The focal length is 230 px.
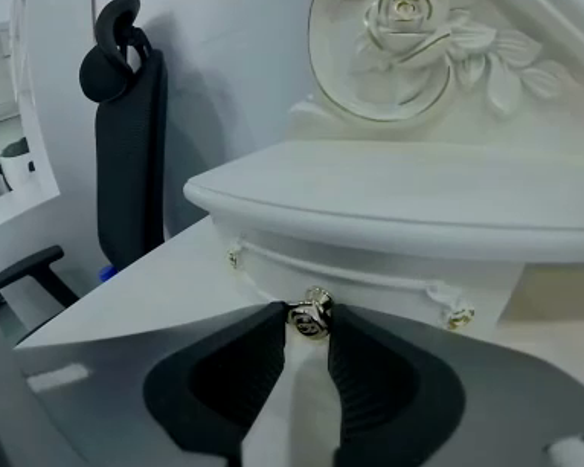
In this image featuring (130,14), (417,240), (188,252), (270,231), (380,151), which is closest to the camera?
(417,240)

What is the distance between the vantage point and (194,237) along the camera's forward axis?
0.881 ft

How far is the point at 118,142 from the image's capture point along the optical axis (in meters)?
0.38

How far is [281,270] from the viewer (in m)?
0.12

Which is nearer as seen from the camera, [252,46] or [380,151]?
[380,151]

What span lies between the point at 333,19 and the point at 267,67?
168mm

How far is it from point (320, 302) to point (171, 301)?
13.6 cm

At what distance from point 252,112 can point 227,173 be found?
234 millimetres

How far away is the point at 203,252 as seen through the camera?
23.8cm

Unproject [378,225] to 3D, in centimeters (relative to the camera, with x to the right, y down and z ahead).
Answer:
(2.9, -0.2, 7.3)

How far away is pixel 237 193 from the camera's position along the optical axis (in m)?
0.11

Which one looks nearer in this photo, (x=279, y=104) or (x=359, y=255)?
(x=359, y=255)

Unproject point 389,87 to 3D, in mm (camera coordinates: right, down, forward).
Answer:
(75, -111, 145)

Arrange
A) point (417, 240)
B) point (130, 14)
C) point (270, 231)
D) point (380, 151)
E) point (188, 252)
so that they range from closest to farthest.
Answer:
point (417, 240) → point (270, 231) → point (380, 151) → point (188, 252) → point (130, 14)

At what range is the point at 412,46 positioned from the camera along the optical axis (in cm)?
11.2

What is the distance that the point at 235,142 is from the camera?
372 mm

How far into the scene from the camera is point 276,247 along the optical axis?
0.12 metres

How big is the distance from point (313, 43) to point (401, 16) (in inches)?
3.03

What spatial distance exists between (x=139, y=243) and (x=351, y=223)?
15.33 inches

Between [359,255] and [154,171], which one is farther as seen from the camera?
[154,171]

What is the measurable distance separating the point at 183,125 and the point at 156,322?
409 millimetres

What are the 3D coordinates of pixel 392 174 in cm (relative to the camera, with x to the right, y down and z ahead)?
(5.2, -3.0, 11.0)

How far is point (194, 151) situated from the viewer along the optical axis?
1.454ft
